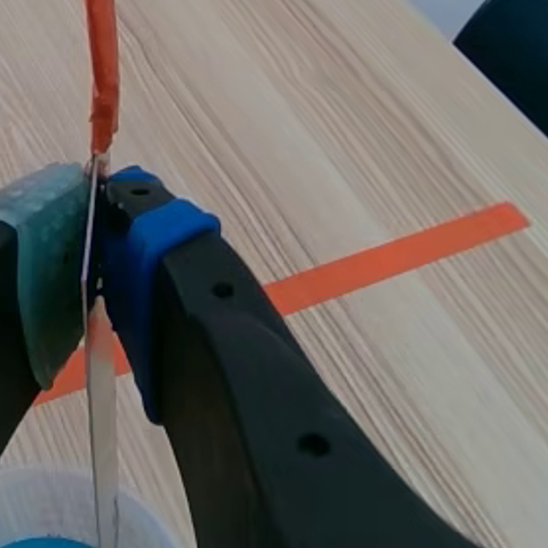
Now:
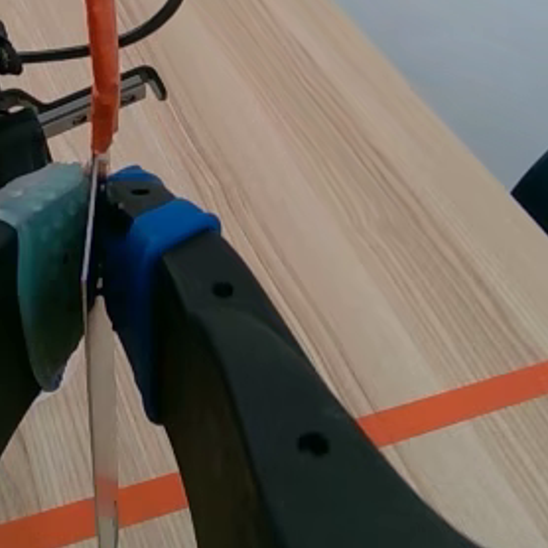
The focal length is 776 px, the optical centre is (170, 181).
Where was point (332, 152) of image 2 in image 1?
[260, 5]
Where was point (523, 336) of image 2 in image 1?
[469, 182]
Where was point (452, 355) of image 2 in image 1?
[396, 205]
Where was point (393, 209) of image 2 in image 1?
[328, 61]
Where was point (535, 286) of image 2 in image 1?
[480, 133]
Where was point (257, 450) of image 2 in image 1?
on the gripper
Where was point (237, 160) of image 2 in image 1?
[156, 15]
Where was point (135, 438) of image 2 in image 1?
hidden
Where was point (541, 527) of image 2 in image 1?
[495, 371]
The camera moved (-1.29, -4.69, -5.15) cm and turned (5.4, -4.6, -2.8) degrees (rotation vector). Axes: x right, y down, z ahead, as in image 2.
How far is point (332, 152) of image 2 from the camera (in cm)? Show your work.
In image 1: (260, 5)
Lens distortion: small
Corrected for the turn = (260, 5) rotated by (-5.4, 4.6, 2.8) degrees = (329, 85)
Parallax in y = 85 − 152 = -67 px
Pixels from centre = 85 − 181 = -96 px
Depth = (focal length × move down − pixels from centre × move ahead) ÷ parallax = (776 × (-4.69) − (-96) × (-5.15)) ÷ (-67) = (-3639.44 − 494.4) ÷ (-67) = -4133.84 ÷ (-67) = 61.7 cm
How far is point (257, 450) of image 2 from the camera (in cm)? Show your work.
In image 1: it moves with the camera, so can't triangulate
Estimated depth ≈ 6.5 cm
